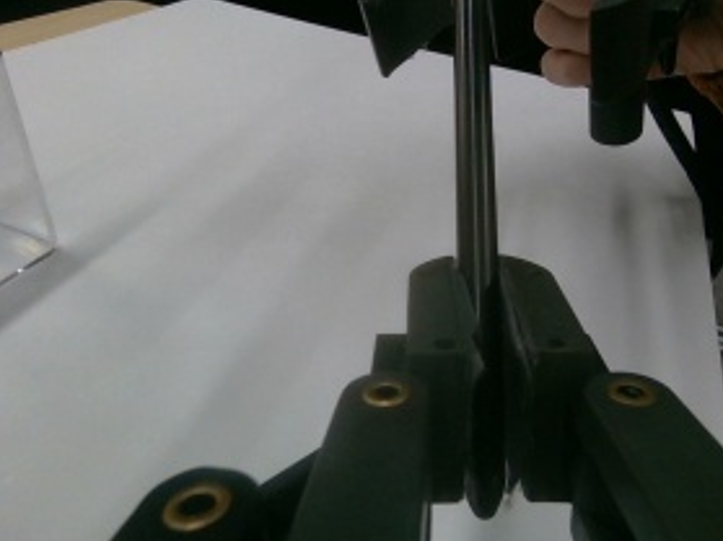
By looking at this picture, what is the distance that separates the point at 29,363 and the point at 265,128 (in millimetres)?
212

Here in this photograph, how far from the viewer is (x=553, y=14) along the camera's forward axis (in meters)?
0.220

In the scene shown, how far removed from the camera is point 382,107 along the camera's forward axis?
0.419 m

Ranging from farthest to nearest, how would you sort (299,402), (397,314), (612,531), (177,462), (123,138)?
(123,138)
(397,314)
(299,402)
(177,462)
(612,531)

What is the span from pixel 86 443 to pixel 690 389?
226mm

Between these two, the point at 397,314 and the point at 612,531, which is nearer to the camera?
the point at 612,531

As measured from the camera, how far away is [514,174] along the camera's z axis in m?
0.354

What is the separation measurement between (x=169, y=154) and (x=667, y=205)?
0.305m

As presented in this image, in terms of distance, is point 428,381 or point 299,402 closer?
point 428,381

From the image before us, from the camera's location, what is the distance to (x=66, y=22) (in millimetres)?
551

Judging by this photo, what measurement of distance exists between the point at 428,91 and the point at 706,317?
281 mm

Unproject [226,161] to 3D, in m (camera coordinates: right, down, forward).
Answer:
(-0.077, -0.063, 0.336)

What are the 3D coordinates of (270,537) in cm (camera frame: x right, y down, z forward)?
(-1.0, 2.9, 6.3)

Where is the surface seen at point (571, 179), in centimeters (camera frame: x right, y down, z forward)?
(13.8, -5.9, 35.5)

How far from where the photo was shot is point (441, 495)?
0.252ft

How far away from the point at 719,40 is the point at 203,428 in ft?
0.888

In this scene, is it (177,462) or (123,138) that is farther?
(123,138)

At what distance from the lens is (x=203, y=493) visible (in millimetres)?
60

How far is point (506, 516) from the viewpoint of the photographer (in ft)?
0.574

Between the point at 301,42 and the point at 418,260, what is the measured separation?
0.319 m

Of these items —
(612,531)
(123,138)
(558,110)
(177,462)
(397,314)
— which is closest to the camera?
(612,531)

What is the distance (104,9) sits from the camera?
1.949ft

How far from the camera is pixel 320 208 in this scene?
307mm
